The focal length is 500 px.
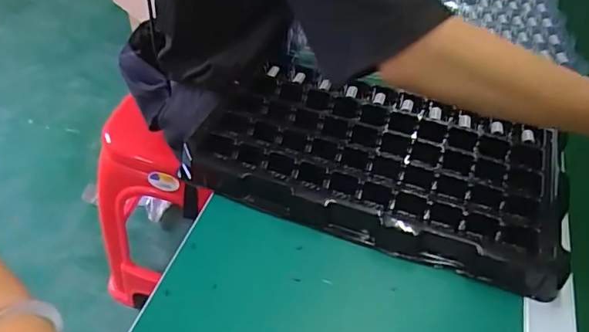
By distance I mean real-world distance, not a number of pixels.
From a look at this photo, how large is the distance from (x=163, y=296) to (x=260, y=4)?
339 millimetres

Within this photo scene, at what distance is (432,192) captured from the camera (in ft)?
1.584

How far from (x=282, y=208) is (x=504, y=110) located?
8.59 inches

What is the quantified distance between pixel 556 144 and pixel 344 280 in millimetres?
270

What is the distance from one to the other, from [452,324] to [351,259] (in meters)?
0.100

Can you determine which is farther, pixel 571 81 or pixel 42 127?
pixel 42 127

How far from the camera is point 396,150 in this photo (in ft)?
1.674

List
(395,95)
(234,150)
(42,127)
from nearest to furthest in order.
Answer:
(234,150), (395,95), (42,127)

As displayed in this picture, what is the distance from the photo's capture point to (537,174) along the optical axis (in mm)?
491

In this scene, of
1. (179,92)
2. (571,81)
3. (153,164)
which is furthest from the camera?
(153,164)

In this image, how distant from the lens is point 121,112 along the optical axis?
0.871m

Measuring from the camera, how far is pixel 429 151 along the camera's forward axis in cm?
51.4

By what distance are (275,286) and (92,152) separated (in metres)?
1.193

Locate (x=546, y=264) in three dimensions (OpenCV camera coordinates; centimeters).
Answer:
(20.7, 8.1, 41.4)

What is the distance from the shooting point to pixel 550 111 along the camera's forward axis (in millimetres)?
427

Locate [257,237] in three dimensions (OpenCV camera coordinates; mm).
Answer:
(-34, 66, 466)

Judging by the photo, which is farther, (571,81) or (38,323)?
(571,81)

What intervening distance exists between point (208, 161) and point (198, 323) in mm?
155

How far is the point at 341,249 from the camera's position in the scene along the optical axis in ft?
1.507

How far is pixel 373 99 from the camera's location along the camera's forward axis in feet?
1.902

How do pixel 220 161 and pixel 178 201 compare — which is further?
pixel 178 201

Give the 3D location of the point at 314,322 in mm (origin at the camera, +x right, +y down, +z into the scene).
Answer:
(16, 126, 408)

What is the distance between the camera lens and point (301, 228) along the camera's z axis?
0.474 meters
